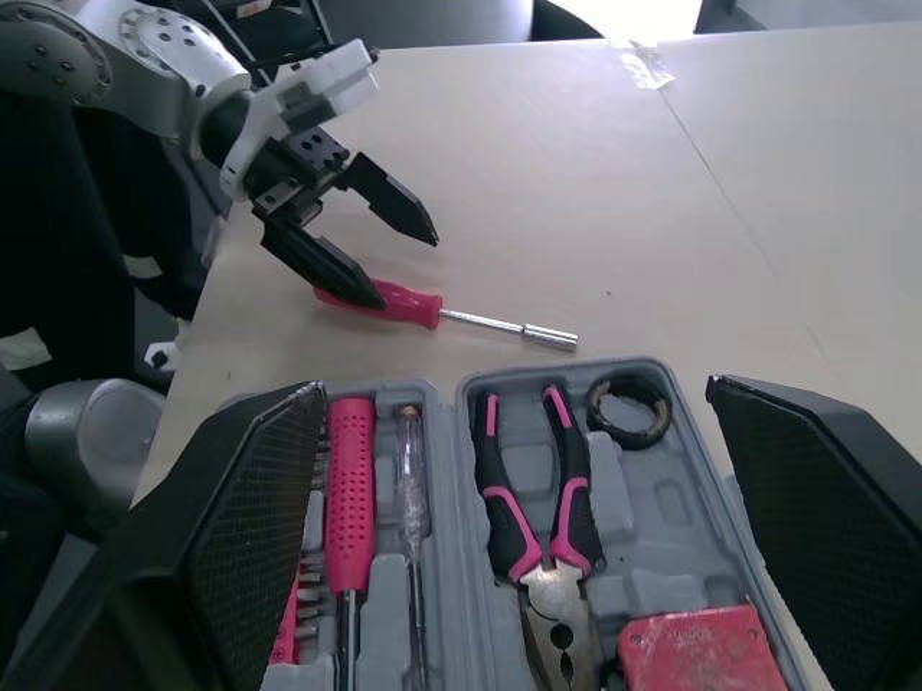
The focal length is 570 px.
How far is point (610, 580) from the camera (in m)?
0.240
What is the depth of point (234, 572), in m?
0.063
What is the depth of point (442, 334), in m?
0.374
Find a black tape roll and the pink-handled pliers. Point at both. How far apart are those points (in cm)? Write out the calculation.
Black tape roll: pixel (636, 387), depth: about 30.6 cm
Pink-handled pliers: pixel (562, 639), depth: about 22.3 cm
Offset across the image: about 10.9 cm
Depth offset = 30.6 - 22.3 = 8.3 cm
Distance = sqrt(offset across the image^2 + depth offset^2) = sqrt(10.9^2 + 8.3^2) = 13.7 cm
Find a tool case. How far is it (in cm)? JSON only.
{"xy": [824, 485], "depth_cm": 6.9}
